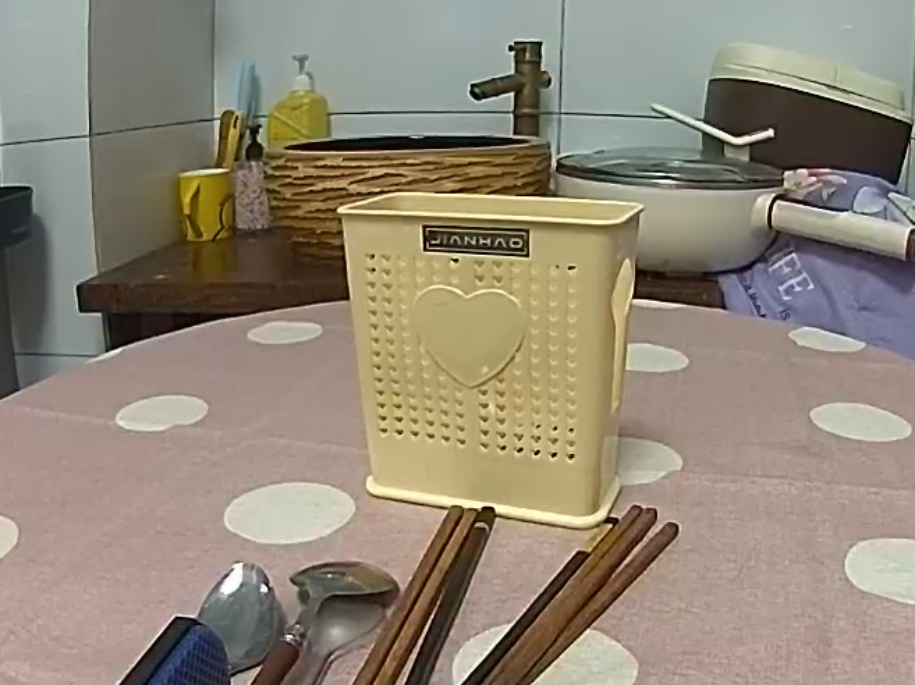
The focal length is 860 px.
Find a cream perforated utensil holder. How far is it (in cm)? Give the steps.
Position in the image: (490, 305)
Endpoints: (357, 344), (625, 366)
Size in the image = sqrt((625 - 357)**2 + (366 - 344)**2) = 269 px
Actual size ~ 13.6 cm
Depth = focal length * actual size / size in the image = 860 * 13.6 / 269 = 43.5 cm
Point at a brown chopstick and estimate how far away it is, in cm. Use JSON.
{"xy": [560, 618], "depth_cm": 33.7}
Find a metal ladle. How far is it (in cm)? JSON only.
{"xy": [343, 593], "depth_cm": 34.4}
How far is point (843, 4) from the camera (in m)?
1.274
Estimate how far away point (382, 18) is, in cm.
127.8
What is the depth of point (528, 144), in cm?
105.0
